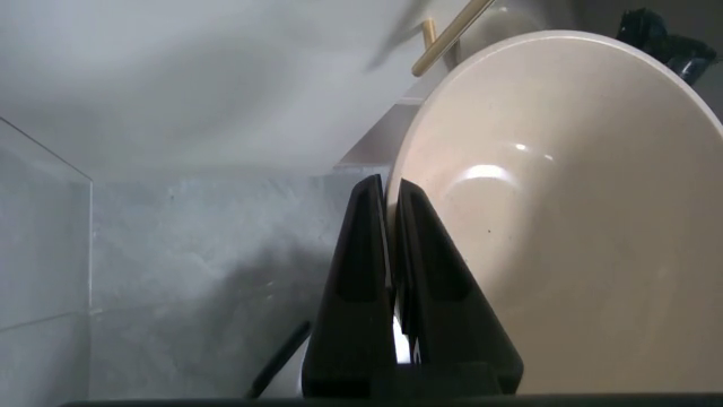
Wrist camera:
Query: i need the depth for the spot at (324,78)
A. 106 centimetres
B. 36 centimetres
C. 62 centimetres
Result: B
Query: How far is the spot at (334,176) from where the picture was taken?
A. 88 centimetres
B. 56 centimetres
Result: A
Query: The spot at (372,35) and the spot at (334,176): distance?
A. 16 centimetres
B. 31 centimetres
C. 59 centimetres
D. 9 centimetres
Result: C
Query: What is the depth value of the spot at (172,103)?
A. 160 centimetres
B. 18 centimetres
C. 37 centimetres
D. 77 centimetres
Result: C
Query: Quick one: depth of the spot at (111,145)?
A. 171 centimetres
B. 24 centimetres
C. 46 centimetres
D. 88 centimetres
Result: C
Query: Estimate the camera's range to the spot at (372,35).
A. 61 centimetres
B. 29 centimetres
C. 14 centimetres
D. 7 centimetres
Result: B
